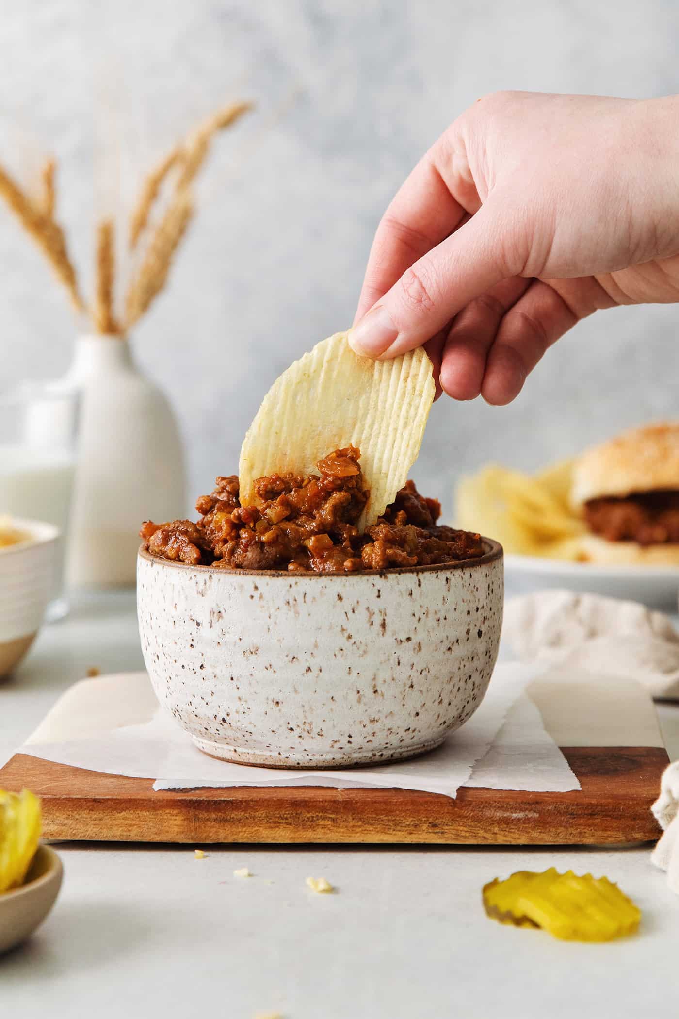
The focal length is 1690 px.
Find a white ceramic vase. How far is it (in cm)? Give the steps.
Location: (119, 462)
Edge pixels: (117, 584), (121, 339)
Size in pixels = √((121 - 117)² + (584 - 339)²) = 245 px
Physical size ≈ 13.7 cm
Depth = focal length × physical size / size in pixels = 1690 × 13.7 / 245 = 94.5 cm
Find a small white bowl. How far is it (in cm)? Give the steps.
Location: (321, 656)
Edge pixels: (147, 659), (495, 653)
Size in pixels = √((495 - 147)² + (659 - 653)²) = 348 px
Physical size ≈ 10.9 cm
Depth = focal length × physical size / size in pixels = 1690 × 10.9 / 348 = 52.9 cm
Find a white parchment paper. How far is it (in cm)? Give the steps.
Location: (184, 765)
Edge pixels: (34, 737), (563, 757)
Size in pixels = √((563 - 34)² + (757 - 737)²) = 529 px
Physical size ≈ 17.9 cm
Depth = focal length × physical size / size in pixels = 1690 × 17.9 / 529 = 57.2 cm
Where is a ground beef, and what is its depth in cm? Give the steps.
Location: (311, 526)
Edge pixels: (142, 526), (476, 535)
Size in pixels = √((476 - 142)² + (535 - 526)²) = 334 px
Physical size ≈ 10.7 cm
Depth = focal length × physical size / size in pixels = 1690 × 10.7 / 334 = 54.1 cm
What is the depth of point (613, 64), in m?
1.184
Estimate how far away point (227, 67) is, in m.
1.190
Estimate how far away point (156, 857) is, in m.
0.516
